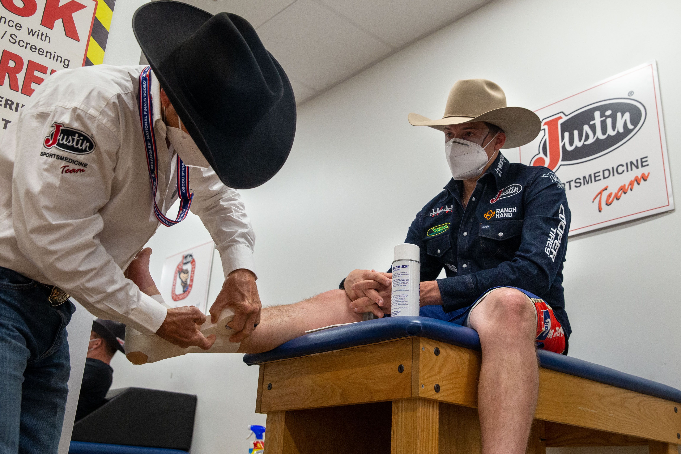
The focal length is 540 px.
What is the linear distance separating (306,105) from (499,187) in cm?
228

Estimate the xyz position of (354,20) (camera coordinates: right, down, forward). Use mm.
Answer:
(81, -1162, 3059)

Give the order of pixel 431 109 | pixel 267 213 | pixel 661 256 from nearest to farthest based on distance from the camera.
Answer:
1. pixel 661 256
2. pixel 431 109
3. pixel 267 213

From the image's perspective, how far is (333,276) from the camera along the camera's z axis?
10.3ft

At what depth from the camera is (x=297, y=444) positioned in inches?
57.7

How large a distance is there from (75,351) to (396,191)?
5.90ft

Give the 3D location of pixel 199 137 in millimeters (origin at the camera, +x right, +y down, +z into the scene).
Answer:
(-270, -172, 1042)

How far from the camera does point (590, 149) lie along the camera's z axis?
2.17 m

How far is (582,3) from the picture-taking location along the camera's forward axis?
2.40 m

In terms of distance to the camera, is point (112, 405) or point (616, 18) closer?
point (616, 18)

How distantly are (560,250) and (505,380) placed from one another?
0.61m

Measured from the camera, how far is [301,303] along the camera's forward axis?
168 centimetres

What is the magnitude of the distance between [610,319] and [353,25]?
6.82ft

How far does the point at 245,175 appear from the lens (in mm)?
1130

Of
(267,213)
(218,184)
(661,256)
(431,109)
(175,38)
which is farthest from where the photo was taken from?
(267,213)

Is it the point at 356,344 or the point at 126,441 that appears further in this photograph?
the point at 126,441

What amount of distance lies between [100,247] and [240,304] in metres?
0.37

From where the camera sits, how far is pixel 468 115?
1.96m

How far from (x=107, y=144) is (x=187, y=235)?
11.6 ft

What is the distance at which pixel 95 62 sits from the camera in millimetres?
1918

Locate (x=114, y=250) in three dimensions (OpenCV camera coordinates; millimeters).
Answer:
(-492, 51, 1185)

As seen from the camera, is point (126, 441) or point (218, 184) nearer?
point (218, 184)

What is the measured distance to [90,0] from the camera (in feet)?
6.44
